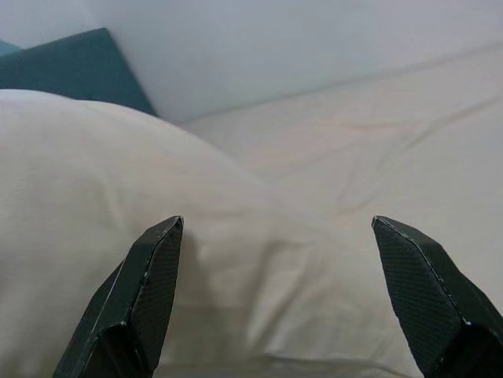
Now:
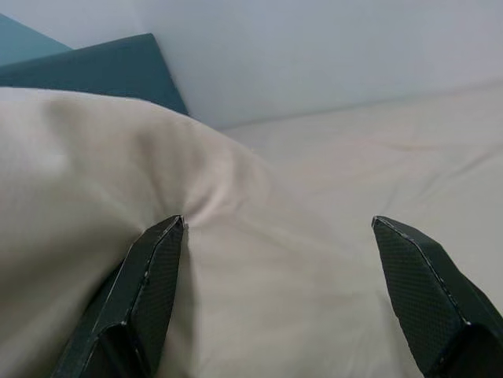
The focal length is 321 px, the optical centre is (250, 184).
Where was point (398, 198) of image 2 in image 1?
[353, 178]
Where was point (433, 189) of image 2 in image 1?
[384, 166]
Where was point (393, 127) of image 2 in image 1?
[350, 109]
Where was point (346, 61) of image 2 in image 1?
[303, 46]
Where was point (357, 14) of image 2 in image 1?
out of view
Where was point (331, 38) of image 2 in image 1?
[285, 24]
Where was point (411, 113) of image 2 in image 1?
[367, 93]
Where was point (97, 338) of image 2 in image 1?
on the gripper
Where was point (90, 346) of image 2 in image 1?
on the gripper
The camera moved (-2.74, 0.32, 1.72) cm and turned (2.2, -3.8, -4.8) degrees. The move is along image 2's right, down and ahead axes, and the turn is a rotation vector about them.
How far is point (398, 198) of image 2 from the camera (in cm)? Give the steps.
Same point in image 1: (353, 178)
Lens distortion: small
With the camera's turn undone = (353, 178) rotated by (-2.2, 3.8, 4.8) degrees = (377, 200)
Disparity in x = 377 - 398 = -21 px
Pixels from centre = 377 - 250 = 127 px
Depth = (focal length · move right - pixels from centre · move ahead) / disparity = (321 · (-2.74) - 127 · 1.72) / (-21) = (-879.54 - 218.44) / (-21) = -1097.98 / (-21) = 52.3 cm
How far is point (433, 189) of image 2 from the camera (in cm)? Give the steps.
Same point in image 1: (384, 166)
Lens distortion: small
With the camera's turn undone = (384, 166) rotated by (-2.2, 3.8, 4.8) degrees = (410, 190)
Disparity in x = 410 - 433 = -23 px
Pixels from centre = 410 - 250 = 160 px
Depth = (focal length · move right - pixels from centre · move ahead) / disparity = (321 · (-2.74) - 160 · 1.72) / (-23) = (-879.54 - 275.2) / (-23) = -1154.74 / (-23) = 50.2 cm
